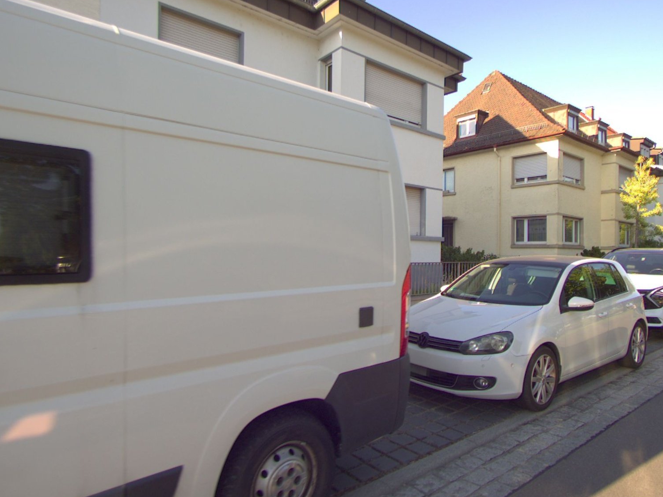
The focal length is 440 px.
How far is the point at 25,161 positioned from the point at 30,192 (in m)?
0.11

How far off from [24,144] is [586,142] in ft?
81.8

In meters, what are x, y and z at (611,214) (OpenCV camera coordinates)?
(15.41, -1.81, 23.28)

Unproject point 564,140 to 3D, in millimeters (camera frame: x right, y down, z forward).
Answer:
(11279, -5006, 20587)

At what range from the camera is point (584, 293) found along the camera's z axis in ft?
14.9

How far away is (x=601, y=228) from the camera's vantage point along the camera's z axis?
23.3 metres

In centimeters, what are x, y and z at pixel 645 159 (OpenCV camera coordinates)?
(1953, -529, 2618)

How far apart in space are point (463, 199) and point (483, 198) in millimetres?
1297

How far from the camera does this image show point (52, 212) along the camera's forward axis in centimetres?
168

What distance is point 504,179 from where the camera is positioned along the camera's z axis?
74.3 ft

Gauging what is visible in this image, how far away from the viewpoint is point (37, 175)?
1.66m

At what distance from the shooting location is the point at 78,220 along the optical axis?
167 centimetres

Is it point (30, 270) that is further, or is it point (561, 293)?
point (561, 293)

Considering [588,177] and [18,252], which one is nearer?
[18,252]

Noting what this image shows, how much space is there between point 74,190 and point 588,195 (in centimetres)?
2532

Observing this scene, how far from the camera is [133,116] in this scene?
183cm

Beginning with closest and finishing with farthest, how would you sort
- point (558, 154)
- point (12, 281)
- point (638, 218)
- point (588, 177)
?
point (12, 281) → point (558, 154) → point (588, 177) → point (638, 218)

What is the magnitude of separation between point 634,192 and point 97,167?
86.0ft

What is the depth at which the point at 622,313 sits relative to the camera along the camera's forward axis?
525cm

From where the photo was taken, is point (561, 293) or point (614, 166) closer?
point (561, 293)

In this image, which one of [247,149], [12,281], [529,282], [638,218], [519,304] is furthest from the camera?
[638,218]

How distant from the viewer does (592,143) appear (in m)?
22.0

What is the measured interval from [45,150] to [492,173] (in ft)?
78.6
